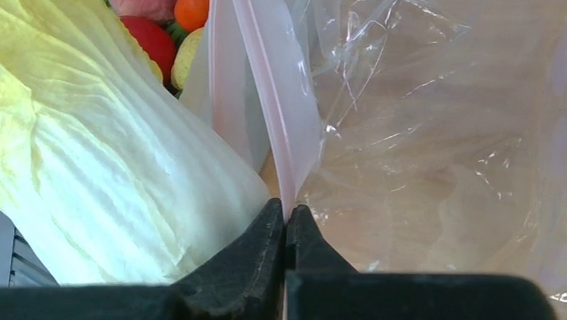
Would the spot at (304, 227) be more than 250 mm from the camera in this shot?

no

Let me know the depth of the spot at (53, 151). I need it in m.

about 0.152 m

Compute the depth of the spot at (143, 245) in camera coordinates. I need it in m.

about 0.141 m

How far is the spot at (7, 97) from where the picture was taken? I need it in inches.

about 6.3 in

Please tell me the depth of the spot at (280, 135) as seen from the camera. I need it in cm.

about 15.0 cm

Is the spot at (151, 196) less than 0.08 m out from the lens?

no

